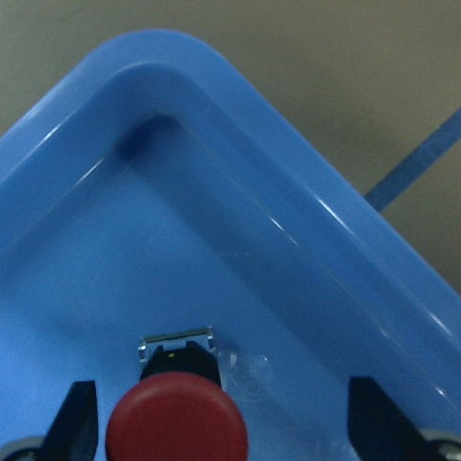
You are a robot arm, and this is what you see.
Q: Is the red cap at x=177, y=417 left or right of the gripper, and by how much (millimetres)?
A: left by 14
